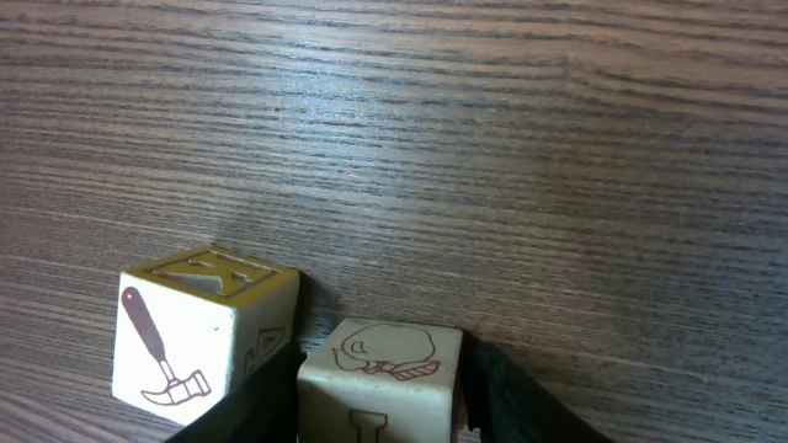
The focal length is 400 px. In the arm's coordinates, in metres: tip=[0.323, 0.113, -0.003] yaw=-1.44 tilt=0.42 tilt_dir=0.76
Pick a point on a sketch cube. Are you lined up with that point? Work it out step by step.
Sketch cube: at (381, 375)
Going straight down, the gripper lands at: (390, 363)
Offset right in the picture ≈ 0.003 m
Offset up in the picture ≈ 0.008 m (measured in the arm's xy plane; from this camera angle, the point appears below the landing spot)
Picture right, in the arm's axes = (cos(yaw), sin(yaw)) = (cos(-1.44), sin(-1.44)) = (0.130, -0.991)
Picture up, in the arm's axes = (-sin(yaw), cos(yaw)) = (0.991, 0.130)
Move = offset right · picture right + offset up · picture up = 0.003 · (0.130, -0.991) + 0.008 · (0.991, 0.130) = (0.008, -0.002) m
Goal = tip + move = (0.323, 0.113) + (0.008, -0.002) = (0.331, 0.111) m
Distance to move = √(0.008² + (-0.002)²) = 0.008 m
Lined up (within 0.02 m)? 0.008 < 0.02, so yes
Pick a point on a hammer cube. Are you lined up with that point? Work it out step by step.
Hammer cube: at (203, 343)
Going straight down, the gripper lands at: (390, 363)
Offset right in the picture ≈ -0.034 m
Offset up in the picture ≈ 0.011 m
Picture right, in the arm's axes = (cos(yaw), sin(yaw)) = (cos(-1.44), sin(-1.44)) = (0.130, -0.991)
Picture up, in the arm's axes = (-sin(yaw), cos(yaw)) = (0.991, 0.130)
Move = offset right · picture right + offset up · picture up = -0.034 · (0.130, -0.991) + 0.011 · (0.991, 0.130) = (0.006, 0.035) m
Goal = tip + move = (0.323, 0.113) + (0.006, 0.035) = (0.329, 0.148) m
Distance to move = √(0.006² + 0.035²) = 0.036 m
Lined up (within 0.02 m)? 0.036 ≥ 0.02, so no
